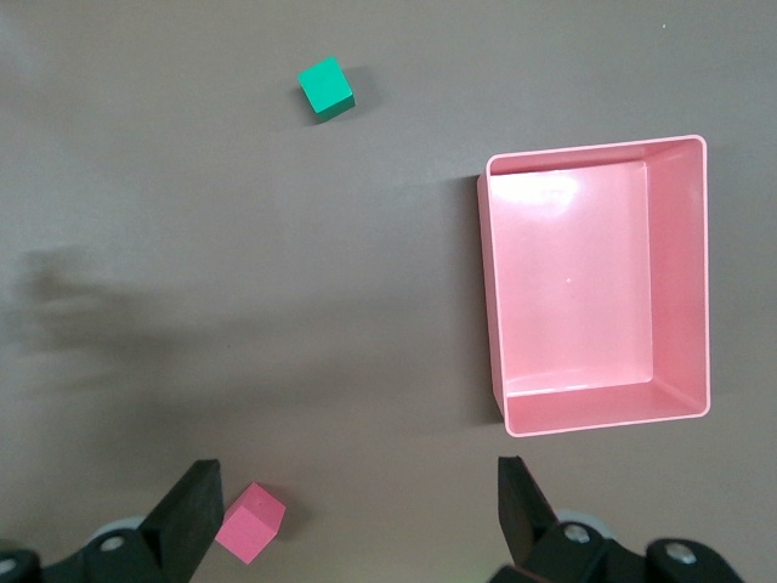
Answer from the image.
Q: The pink bin at (595, 230) is the target. Which way does the green cube at (328, 90) have to move in the image to reach it, right or left?
[a] left [b] right
A: b
Q: To put the green cube at (328, 90) at the pink bin at (595, 230), which way in the frame must it move? Select up or down.
[a] down [b] up
A: a
Q: Given a 0.073 metres finger opening, is the green cube at (328, 90) too wide?
[a] No [b] Yes
A: a
